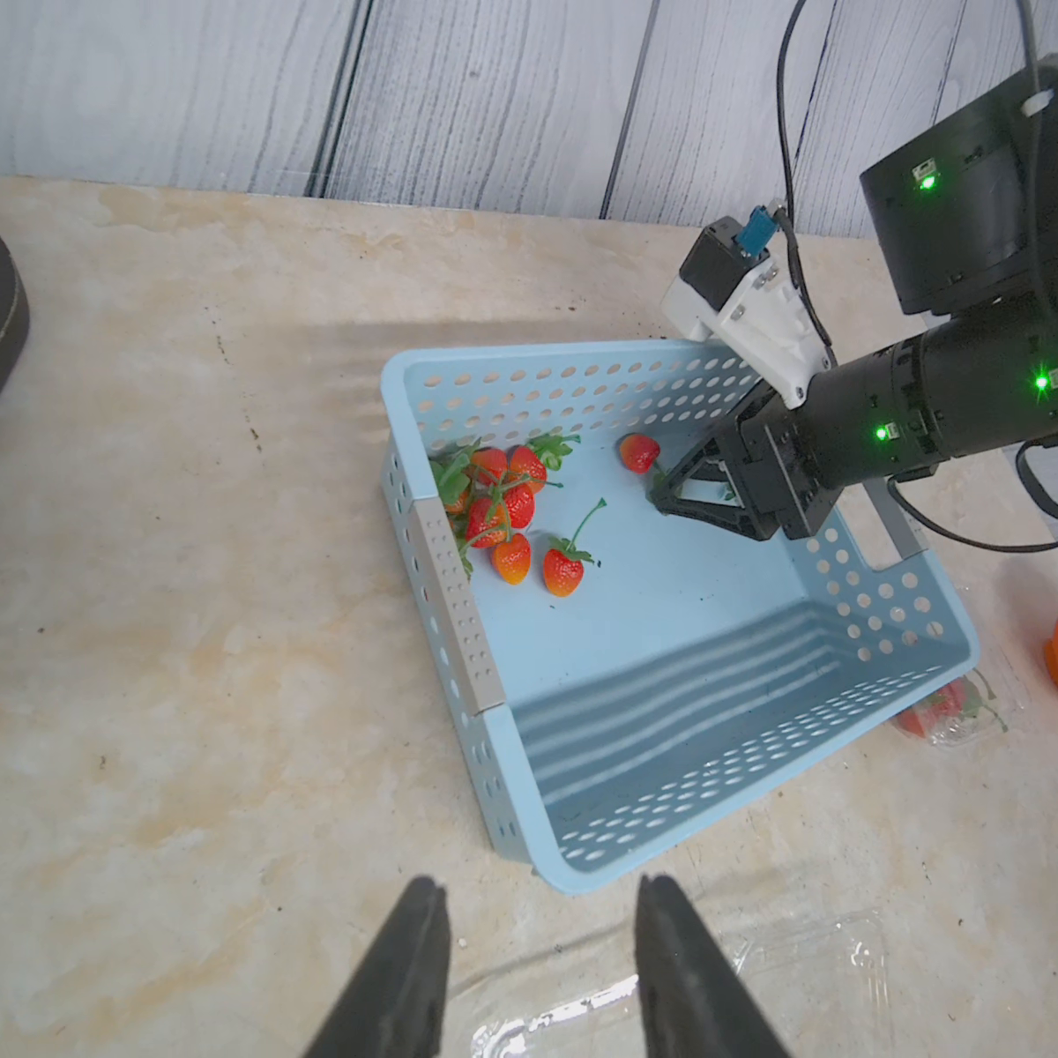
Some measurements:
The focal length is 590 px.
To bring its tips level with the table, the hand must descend 0.179 m.
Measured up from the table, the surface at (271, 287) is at 0.000 m.
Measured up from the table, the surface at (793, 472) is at 0.105 m.
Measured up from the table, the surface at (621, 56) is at 0.096 m.
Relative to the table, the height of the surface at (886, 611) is 0.052 m.
